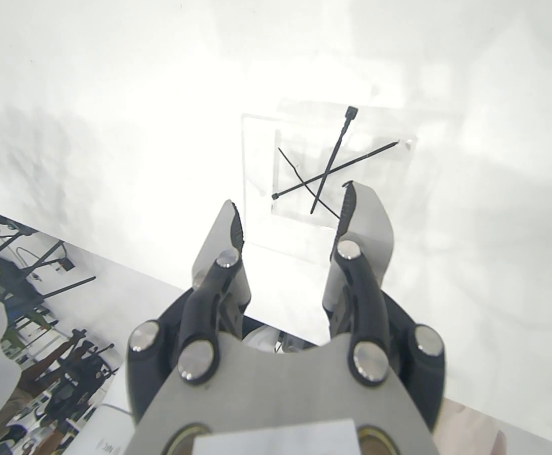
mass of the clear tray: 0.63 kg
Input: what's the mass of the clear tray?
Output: the clear tray has a mass of 0.63 kg.
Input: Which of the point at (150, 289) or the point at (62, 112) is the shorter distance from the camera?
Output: point at (62, 112)
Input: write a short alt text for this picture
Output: open gripper above a white table
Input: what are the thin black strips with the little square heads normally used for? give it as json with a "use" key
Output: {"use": "bundling and fastening things like cables together"}
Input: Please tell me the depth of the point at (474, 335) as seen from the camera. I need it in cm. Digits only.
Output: 17.9
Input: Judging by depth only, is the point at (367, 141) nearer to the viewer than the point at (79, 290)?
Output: Yes.
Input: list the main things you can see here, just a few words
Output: gripper jaws, black cable ties, clear tray, white table
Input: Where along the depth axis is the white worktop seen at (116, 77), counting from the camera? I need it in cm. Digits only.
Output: 19.4
